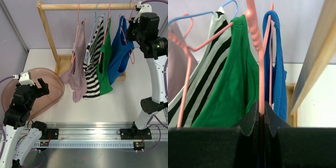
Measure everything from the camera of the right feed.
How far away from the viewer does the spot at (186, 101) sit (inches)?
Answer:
Maybe 11.3 in.
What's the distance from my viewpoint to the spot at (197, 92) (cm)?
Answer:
30.0 cm.
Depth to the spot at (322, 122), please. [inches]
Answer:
Close to 21.5 in.
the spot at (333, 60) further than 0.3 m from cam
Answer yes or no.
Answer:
yes
